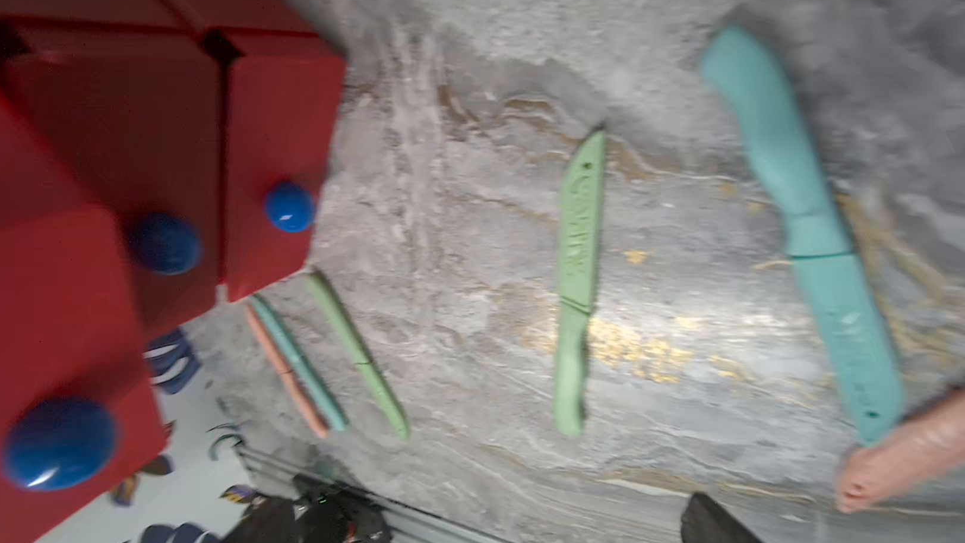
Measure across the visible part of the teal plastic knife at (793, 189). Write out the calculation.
Real span: about 16.6 cm
Opposite edges: (724, 30), (895, 425)
Span in the image = sqrt((895 - 724)^2 + (425 - 30)^2) = 430 px
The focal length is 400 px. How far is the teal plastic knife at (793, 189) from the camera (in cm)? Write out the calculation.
Depth = focal length * real span / span in the image = 400 * 16.6 / 430 = 15.4 cm
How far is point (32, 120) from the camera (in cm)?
15.2
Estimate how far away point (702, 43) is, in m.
0.15
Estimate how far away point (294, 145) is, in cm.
25.9
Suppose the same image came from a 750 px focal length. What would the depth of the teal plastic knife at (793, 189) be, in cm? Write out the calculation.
Depth = focal length * real span / span in the image = 750 * 16.6 / 430 = 29.0 cm
